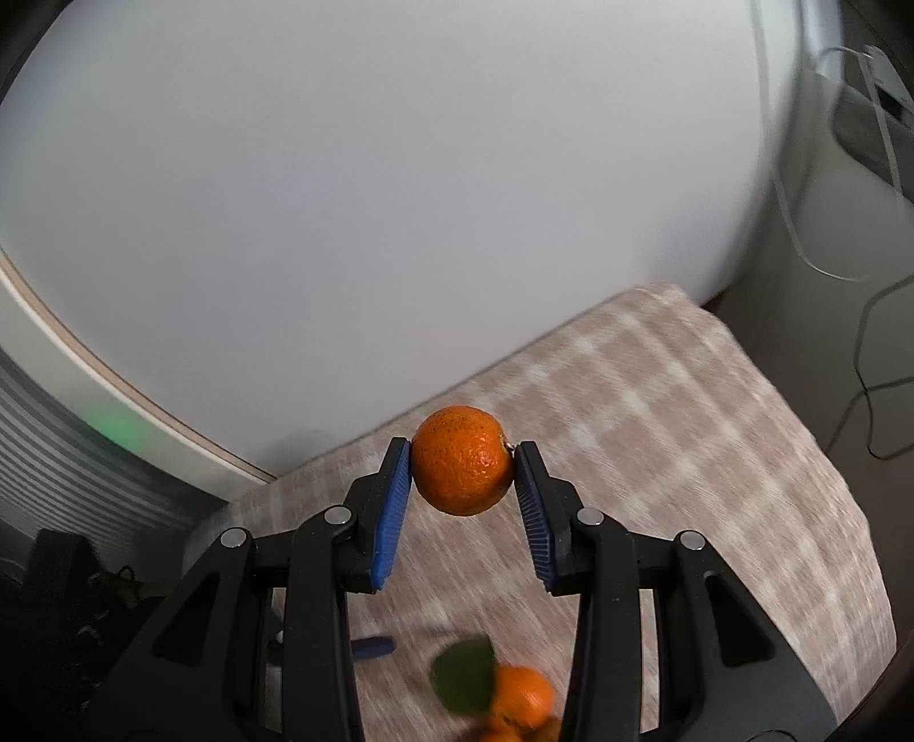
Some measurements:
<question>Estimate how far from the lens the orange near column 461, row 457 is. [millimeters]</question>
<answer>106 millimeters, roughly.</answer>
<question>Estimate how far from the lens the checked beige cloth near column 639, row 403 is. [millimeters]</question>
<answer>188 millimeters, roughly.</answer>
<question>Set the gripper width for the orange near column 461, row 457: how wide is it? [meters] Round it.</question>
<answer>I'd put it at 0.03 meters.</answer>
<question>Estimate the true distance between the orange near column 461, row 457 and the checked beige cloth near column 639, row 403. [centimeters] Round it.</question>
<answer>13 centimeters</answer>
